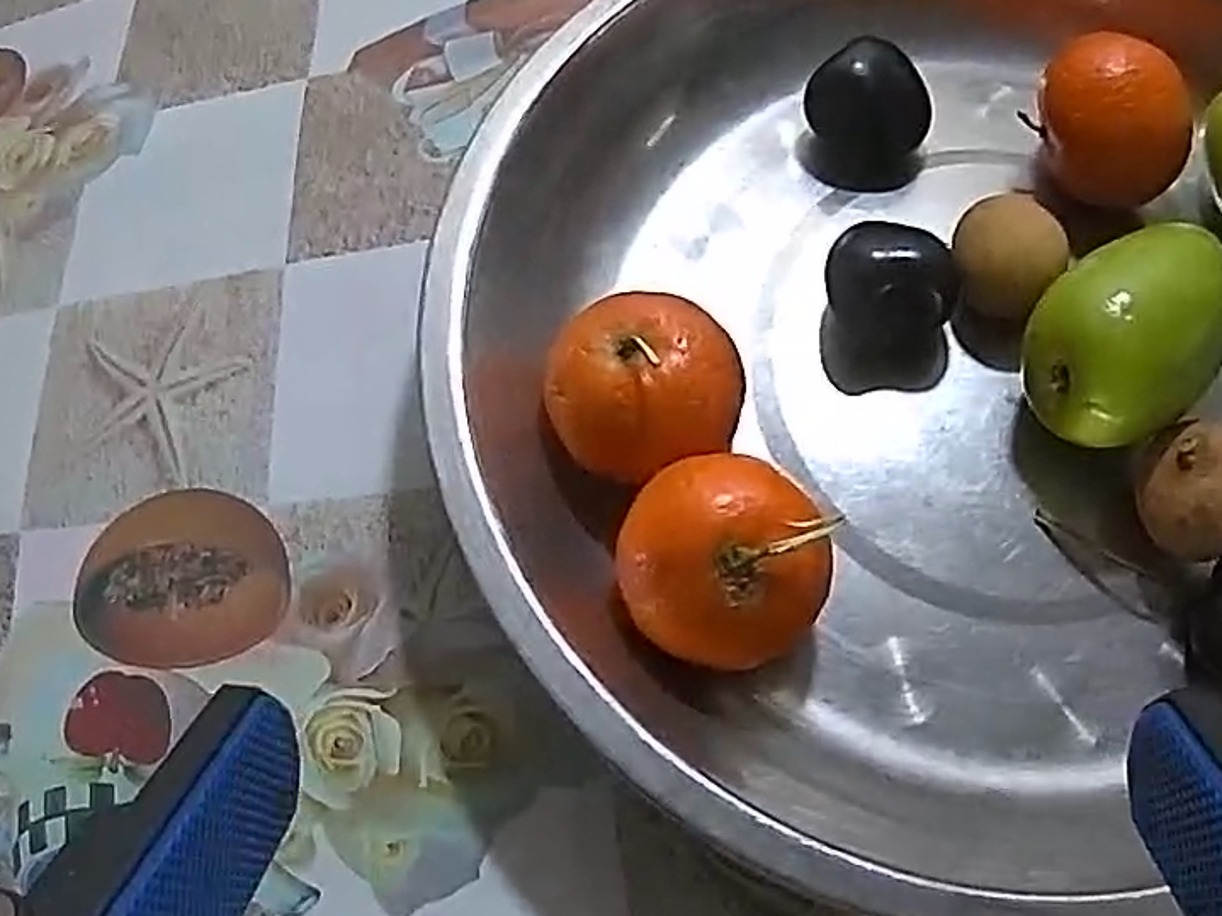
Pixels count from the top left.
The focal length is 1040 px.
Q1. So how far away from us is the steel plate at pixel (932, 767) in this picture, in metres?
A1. The steel plate at pixel (932, 767) sits about 0.178 metres away.

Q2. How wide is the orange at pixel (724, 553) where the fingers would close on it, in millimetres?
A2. Just about 36 millimetres.

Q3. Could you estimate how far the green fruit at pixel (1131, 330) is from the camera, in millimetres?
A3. About 181 millimetres.

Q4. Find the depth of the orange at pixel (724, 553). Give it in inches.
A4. I'd say 6.5 inches.

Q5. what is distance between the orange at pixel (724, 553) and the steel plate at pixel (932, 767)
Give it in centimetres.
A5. Approximately 5.8 centimetres.

